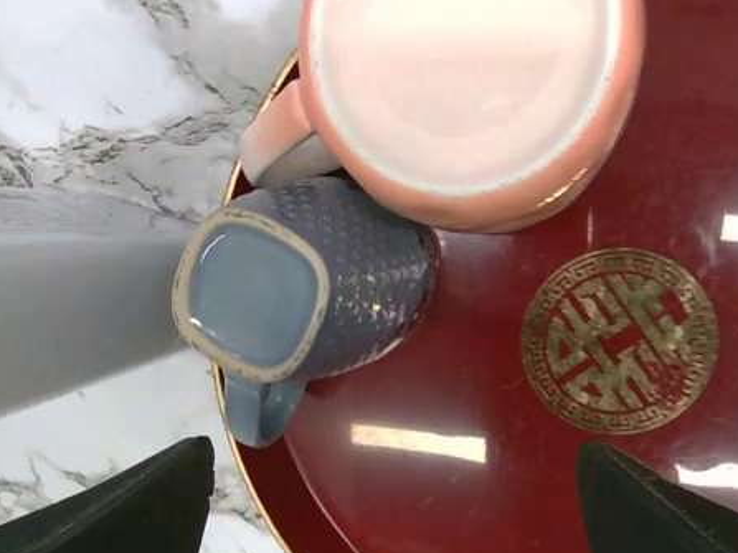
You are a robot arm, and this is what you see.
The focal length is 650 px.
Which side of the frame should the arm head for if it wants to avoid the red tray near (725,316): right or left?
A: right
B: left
B
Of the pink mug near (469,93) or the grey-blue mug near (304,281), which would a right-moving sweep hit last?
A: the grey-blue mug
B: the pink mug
B
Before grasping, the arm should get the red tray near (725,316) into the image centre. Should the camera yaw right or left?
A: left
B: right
B
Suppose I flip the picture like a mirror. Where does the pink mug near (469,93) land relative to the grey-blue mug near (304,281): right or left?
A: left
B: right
A
